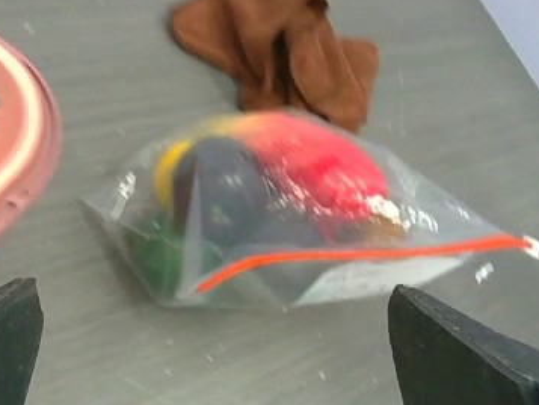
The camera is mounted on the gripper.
In the pointing direction, the distance still to close between the jaws and the brown cloth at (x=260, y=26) is 40 cm.
Measured against the claw, the brown cloth lies right.
